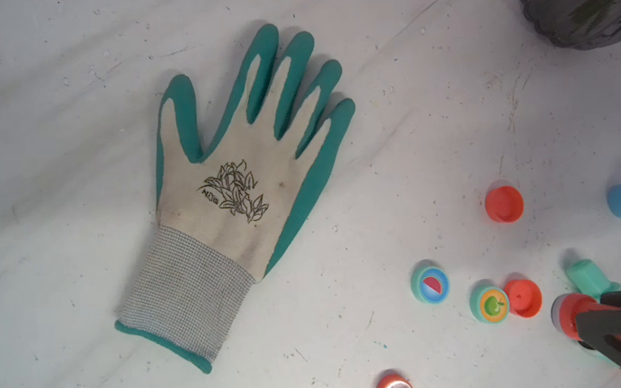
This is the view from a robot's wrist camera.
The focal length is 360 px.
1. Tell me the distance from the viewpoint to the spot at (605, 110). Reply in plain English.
The camera is separated from the spot at (605, 110) by 334 millimeters.
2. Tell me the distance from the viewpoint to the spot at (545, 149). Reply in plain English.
The camera is separated from the spot at (545, 149) by 316 millimeters.
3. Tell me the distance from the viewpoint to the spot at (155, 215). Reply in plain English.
The camera is separated from the spot at (155, 215) by 238 millimeters.
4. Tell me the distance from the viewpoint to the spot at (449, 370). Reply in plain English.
The camera is separated from the spot at (449, 370) by 272 millimeters.
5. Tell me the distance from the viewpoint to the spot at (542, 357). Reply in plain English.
The camera is separated from the spot at (542, 357) by 291 millimeters.
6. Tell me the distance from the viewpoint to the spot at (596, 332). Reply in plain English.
The camera is separated from the spot at (596, 332) by 215 millimeters.
